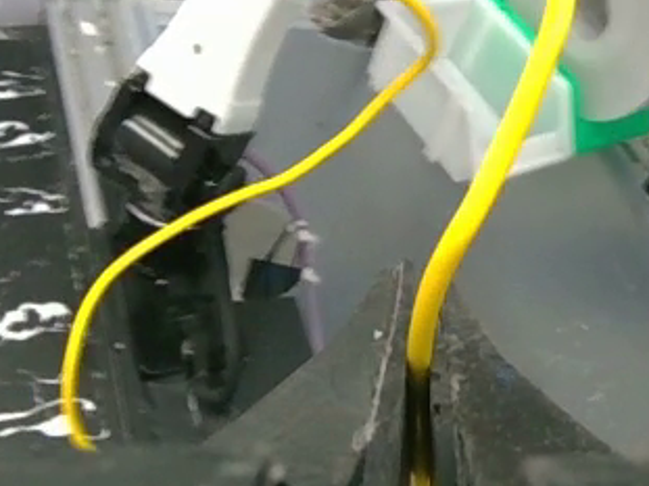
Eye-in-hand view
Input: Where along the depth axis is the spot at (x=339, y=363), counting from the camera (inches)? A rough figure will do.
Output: ~4 in
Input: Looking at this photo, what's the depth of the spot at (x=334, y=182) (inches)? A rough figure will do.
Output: ~29 in
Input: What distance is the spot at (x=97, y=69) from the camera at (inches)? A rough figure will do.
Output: ~29 in
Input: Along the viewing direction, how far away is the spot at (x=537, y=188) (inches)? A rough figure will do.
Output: ~31 in
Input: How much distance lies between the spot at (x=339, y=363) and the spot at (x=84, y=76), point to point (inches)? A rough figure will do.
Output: ~27 in
